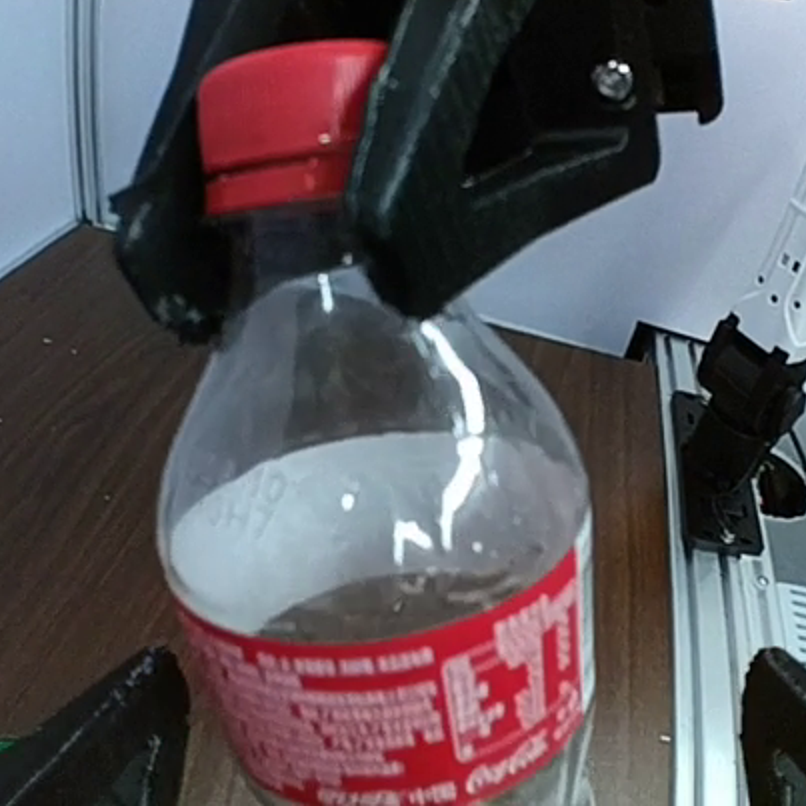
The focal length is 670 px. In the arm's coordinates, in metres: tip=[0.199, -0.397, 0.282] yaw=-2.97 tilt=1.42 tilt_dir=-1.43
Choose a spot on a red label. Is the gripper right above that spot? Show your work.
Red label: pixel (451, 715)
Going straight down, the gripper lands at: (464, 695)
Offset right in the picture ~ -0.006 m
Offset up in the picture ~ -0.015 m
Picture right, in the arm's axes = (cos(yaw), sin(yaw)) = (cos(-2.97), sin(-2.97)) = (-0.985, -0.171)
Picture up, in the arm's axes = (-sin(yaw), cos(yaw)) = (0.171, -0.985)
Move = offset right * picture right + offset up * picture up = -0.006 * (-0.985, -0.171) + (-0.015) * (0.171, -0.985) = (0.003, 0.016) m
New position = tip + move = (0.199, -0.397) + (0.003, 0.016) = (0.202, -0.381) m
Distance to move = sqrt(0.003**2 + 0.016**2) = 0.016 m
Lined up (within 0.02 m)? 0.016 < 0.02, so yes
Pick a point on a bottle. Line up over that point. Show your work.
Bottle: pixel (375, 505)
Going straight down, the gripper lands at: (464, 695)
Offset right in the picture ~ -0.017 m
Offset up in the picture ~ -0.002 m
Picture right, in the arm's axes = (cos(yaw), sin(yaw)) = (cos(-2.97), sin(-2.97)) = (-0.985, -0.171)
Picture up, in the arm's axes = (-sin(yaw), cos(yaw)) = (0.171, -0.985)
Move = offset right * picture right + offset up * picture up = -0.017 * (-0.985, -0.171) + (-0.002) * (0.171, -0.985) = (0.016, 0.005) m
New position = tip + move = (0.199, -0.397) + (0.016, 0.005) = (0.215, -0.392) m
Distance to move = sqrt(0.016**2 + 0.005**2) = 0.017 m
Lined up before the move (within 0.02 m)? 0.017 < 0.02, so yes
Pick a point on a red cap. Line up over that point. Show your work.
Red cap: pixel (283, 111)
Going straight down, the gripper lands at: (464, 695)
Offset right in the picture ~ -0.032 m
Offset up in the picture ~ 0.021 m
Picture right, in the arm's axes = (cos(yaw), sin(yaw)) = (cos(-2.97), sin(-2.97)) = (-0.985, -0.171)
Picture up, in the arm's axes = (-sin(yaw), cos(yaw)) = (0.171, -0.985)
Move = offset right * picture right + offset up * picture up = -0.032 * (-0.985, -0.171) + 0.021 * (0.171, -0.985) = (0.035, -0.015) m
New position = tip + move = (0.199, -0.397) + (0.035, -0.015) = (0.234, -0.412) m
Distance to move = sqrt(0.035**2 + (-0.015)**2) = 0.038 m
Lined up before the move (within 0.02 m)? 0.038 >= 0.02, so no
